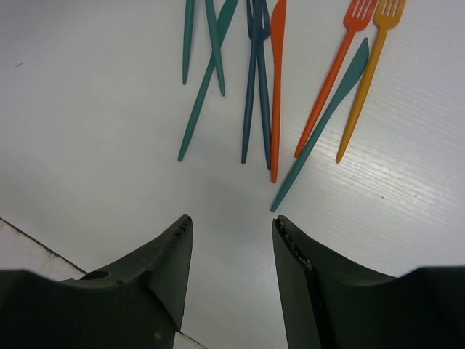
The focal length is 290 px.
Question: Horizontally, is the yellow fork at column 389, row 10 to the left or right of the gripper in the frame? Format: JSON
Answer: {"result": "right"}

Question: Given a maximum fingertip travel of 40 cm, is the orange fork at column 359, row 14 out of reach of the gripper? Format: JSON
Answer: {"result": false}

